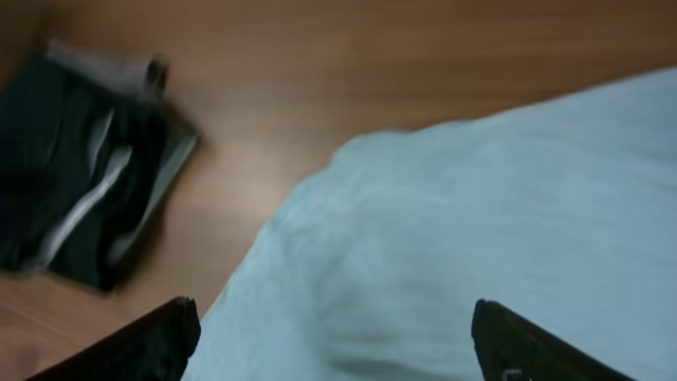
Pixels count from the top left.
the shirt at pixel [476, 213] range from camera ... 0.32 meters
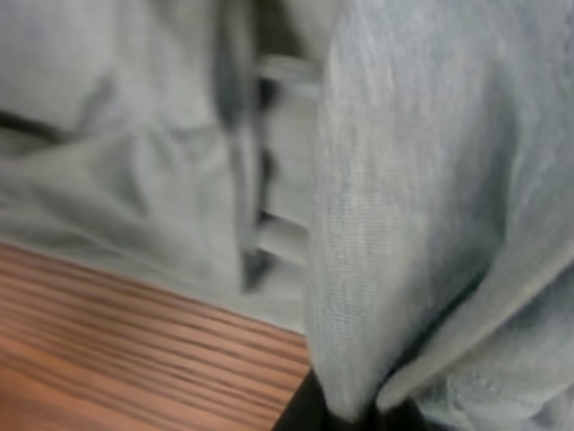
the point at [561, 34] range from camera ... 0.11 meters
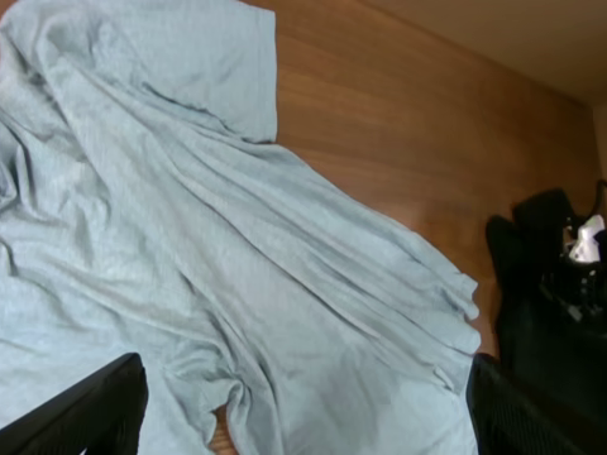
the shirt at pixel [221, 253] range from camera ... 0.39 meters
